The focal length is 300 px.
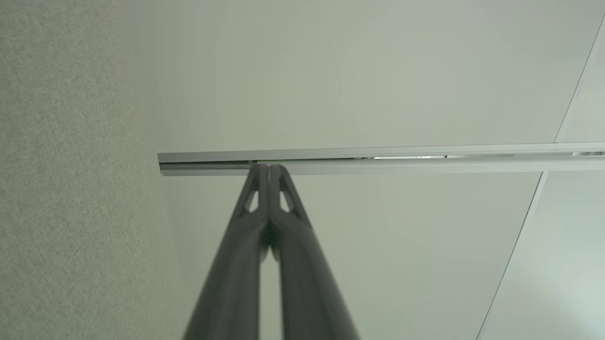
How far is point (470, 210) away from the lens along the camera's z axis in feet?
2.887

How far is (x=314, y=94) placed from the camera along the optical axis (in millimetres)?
680

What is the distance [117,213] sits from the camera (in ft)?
0.938

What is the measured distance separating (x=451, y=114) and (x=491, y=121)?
105 millimetres

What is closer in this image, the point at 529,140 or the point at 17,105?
the point at 17,105

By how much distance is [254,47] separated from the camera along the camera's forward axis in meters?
0.617

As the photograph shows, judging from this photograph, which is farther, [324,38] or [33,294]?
[324,38]

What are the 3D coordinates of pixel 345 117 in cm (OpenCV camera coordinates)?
(10.2, -12.5, 71.7)

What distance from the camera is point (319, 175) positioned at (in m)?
0.799

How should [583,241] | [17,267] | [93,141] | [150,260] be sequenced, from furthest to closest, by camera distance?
[583,241] > [150,260] > [93,141] > [17,267]

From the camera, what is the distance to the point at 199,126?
2.280 ft

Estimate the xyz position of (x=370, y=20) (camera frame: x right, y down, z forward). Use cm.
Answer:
(14.2, -30.9, 61.4)

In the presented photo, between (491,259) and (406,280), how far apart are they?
263mm

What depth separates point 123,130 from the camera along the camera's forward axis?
1.006 feet

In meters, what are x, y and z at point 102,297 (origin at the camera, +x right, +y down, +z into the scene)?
(-0.177, 0.114, 0.255)

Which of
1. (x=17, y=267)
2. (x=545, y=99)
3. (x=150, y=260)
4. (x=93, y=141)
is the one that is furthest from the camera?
(x=545, y=99)

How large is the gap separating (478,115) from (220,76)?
0.616m

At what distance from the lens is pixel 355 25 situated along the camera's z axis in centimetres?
61.6

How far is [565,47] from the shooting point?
2.232 ft

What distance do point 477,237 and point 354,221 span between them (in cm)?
37.4

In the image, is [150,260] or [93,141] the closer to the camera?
[93,141]

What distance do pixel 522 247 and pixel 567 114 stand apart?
42.0cm

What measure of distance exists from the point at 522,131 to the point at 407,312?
674 mm
